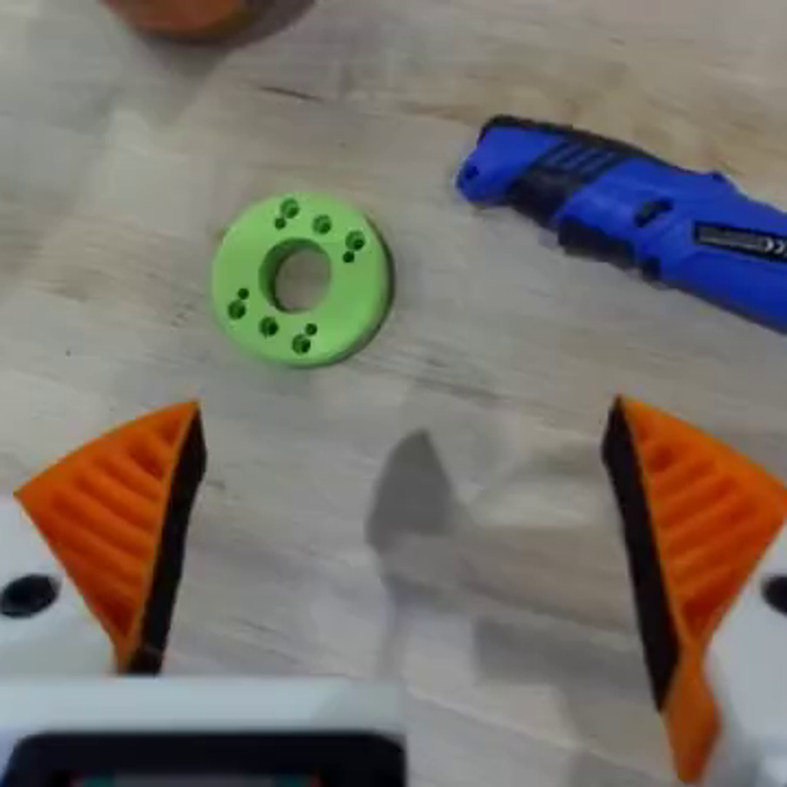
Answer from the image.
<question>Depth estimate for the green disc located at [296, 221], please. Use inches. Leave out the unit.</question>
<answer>15.7</answer>
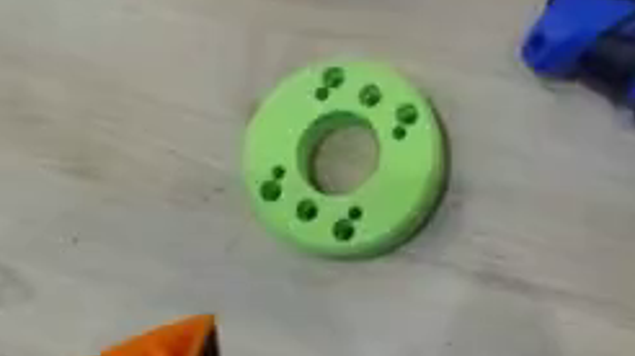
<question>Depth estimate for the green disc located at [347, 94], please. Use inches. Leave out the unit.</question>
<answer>16.4</answer>
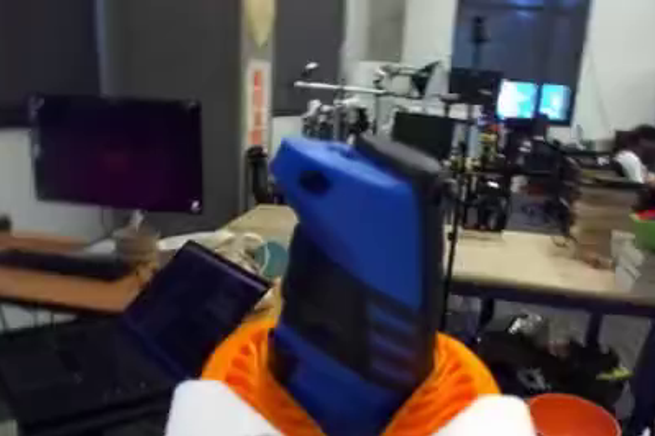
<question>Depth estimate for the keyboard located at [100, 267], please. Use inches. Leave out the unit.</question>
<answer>68.8</answer>
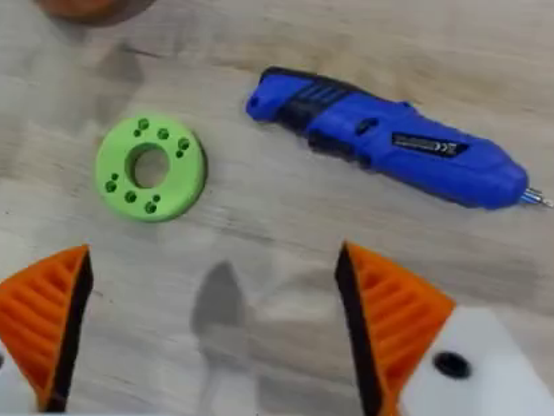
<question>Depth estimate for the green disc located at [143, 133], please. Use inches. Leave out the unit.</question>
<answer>15.7</answer>
